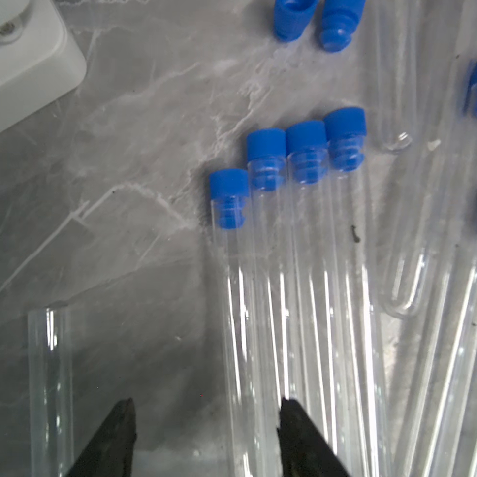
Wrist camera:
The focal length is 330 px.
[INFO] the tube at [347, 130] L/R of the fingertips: right
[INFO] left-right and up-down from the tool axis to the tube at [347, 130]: right by 51 millimetres, up by 63 millimetres
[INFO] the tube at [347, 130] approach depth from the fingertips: 67 millimetres
